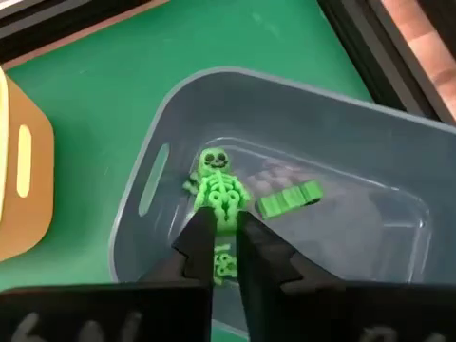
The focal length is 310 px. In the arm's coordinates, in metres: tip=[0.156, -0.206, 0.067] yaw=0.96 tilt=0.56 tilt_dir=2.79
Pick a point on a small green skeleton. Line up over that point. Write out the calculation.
Small green skeleton: pixel (219, 199)
Spot straight below the gripper: (234, 225)
Error right in the image ≈ -0.003 m
Error up in the image ≈ 0.009 m
Image right, in the arm's axes = (cos(yaw), sin(yaw)) = (cos(0.96), sin(0.96)) = (0.574, 0.819)
Image up, in the arm's axes = (-sin(yaw), cos(yaw)) = (-0.819, 0.574)
Move = error right × image right + error up × image up = -0.003 × (0.574, 0.819) + 0.009 × (-0.819, 0.574) = (-0.009, 0.003) m
Target = tip + move = (0.156, -0.206) + (-0.009, 0.003) = (0.147, -0.203) m
Length of the move = √((-0.009)² + 0.003²) = 0.009 m
Lined up before the move (within 0.02 m)? 0.009 < 0.02, so yes
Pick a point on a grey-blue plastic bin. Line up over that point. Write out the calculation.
Grey-blue plastic bin: pixel (399, 226)
Spot straight below the gripper: (234, 225)
Error right in the image ≈ 0.093 m
Error up in the image ≈ -0.001 m
Image right, in the arm's axes = (cos(yaw), sin(yaw)) = (cos(0.96), sin(0.96)) = (0.574, 0.819)
Image up, in the arm's axes = (-sin(yaw), cos(yaw)) = (-0.819, 0.574)
Move = error right × image right + error up × image up = 0.093 × (0.574, 0.819) + (-0.001) × (-0.819, 0.574) = (0.054, 0.076) m
Target = tip + move = (0.156, -0.206) + (0.054, 0.076) = (0.210, -0.130) m
Length of the move = √(0.054² + 0.076²) = 0.093 m
Lined up before the move (within 0.02 m)? 0.093 ≥ 0.02, so no
